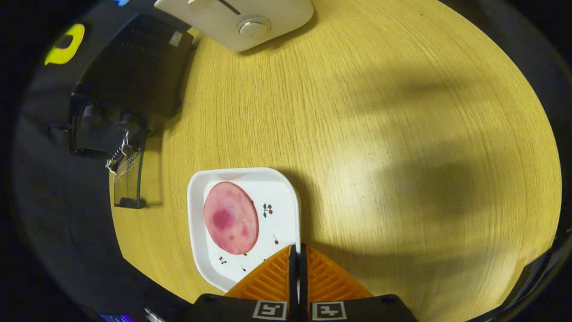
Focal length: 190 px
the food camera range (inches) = 6.9
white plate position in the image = <281, 188>
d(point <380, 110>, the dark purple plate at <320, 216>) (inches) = not in frame
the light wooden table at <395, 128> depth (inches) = 4.7
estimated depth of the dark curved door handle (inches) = not in the image
